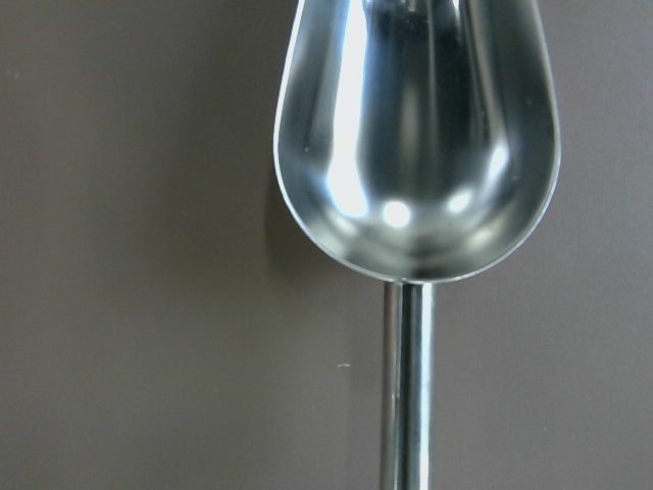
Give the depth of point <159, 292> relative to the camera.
roughly 211mm
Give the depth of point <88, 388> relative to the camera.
roughly 218mm
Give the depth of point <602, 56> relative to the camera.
roughly 195mm
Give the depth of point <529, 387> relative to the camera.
roughly 214mm
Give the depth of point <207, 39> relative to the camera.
roughly 197mm
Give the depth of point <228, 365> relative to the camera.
roughly 215mm
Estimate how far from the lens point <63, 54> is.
roughly 198mm
